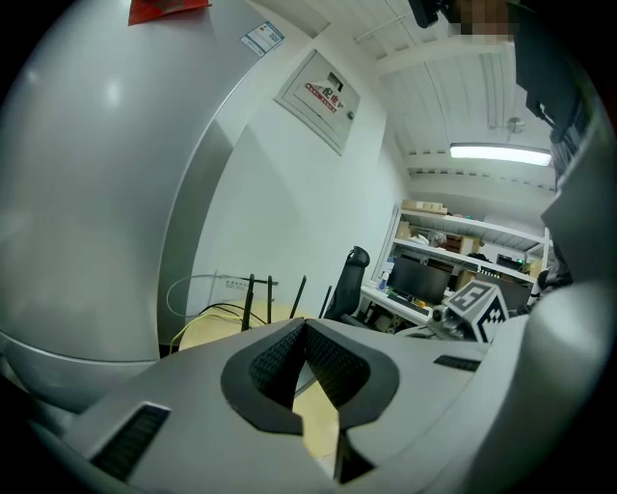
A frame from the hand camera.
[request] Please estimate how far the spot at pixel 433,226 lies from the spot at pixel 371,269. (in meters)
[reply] 1.238 m.
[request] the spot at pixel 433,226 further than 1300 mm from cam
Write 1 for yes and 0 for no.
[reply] 1
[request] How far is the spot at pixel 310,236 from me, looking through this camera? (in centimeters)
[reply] 79.6 cm.
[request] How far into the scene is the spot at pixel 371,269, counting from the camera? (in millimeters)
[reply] 1882 mm.
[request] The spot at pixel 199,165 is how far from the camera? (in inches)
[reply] 18.4 in.
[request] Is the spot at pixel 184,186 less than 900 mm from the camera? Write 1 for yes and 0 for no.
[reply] 1
